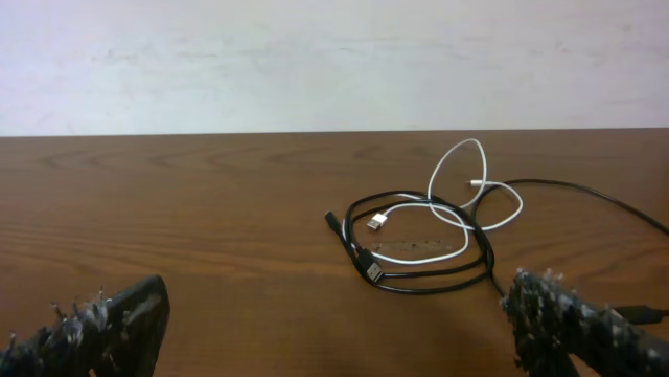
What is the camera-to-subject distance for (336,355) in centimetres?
25.5

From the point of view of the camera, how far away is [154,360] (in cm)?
9.1

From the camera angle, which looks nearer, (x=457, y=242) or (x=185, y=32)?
(x=457, y=242)

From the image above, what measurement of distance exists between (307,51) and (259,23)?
8.4cm

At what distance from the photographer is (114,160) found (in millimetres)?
547

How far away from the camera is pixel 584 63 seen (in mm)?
536

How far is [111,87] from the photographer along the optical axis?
0.594m

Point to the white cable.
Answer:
[418,260]

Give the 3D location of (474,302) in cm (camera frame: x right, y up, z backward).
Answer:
(12.2, -9.9, -29.0)

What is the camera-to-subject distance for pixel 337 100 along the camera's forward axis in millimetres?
577

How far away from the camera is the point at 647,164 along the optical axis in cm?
47.4

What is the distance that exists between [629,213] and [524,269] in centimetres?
18.0

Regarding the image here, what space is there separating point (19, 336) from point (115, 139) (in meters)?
0.427

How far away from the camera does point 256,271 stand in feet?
1.087

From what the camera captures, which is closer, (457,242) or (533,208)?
(457,242)

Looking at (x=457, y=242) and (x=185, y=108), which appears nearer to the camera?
(x=457, y=242)

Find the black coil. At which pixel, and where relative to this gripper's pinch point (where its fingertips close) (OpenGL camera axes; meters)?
(429, 290), offset (0.087, -0.057, -0.207)

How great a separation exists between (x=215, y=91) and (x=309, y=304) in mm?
431

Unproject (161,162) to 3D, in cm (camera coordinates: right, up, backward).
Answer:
(-26.8, 3.8, -53.3)
